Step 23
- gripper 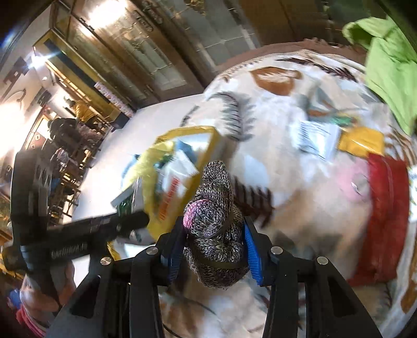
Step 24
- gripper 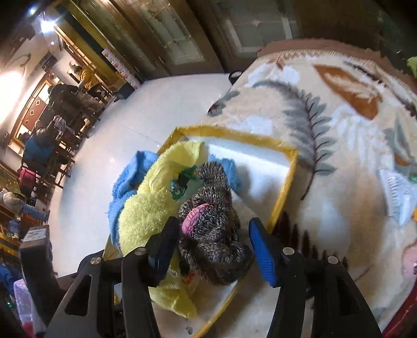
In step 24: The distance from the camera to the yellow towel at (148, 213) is 13.0 cm.
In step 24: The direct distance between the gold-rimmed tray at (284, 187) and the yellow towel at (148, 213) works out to 11.9 cm.
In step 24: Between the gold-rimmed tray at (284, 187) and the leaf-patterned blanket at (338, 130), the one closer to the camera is the gold-rimmed tray.
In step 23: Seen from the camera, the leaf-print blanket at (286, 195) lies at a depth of 19.5 cm.
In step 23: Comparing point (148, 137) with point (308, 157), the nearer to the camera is point (308, 157).
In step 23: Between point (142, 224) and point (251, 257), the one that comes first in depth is point (251, 257).
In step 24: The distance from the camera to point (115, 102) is 223.7 cm.
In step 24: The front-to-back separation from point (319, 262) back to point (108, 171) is 113.3 cm.
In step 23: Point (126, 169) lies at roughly 30.7 cm from the camera.
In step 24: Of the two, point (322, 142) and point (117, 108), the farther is point (117, 108).
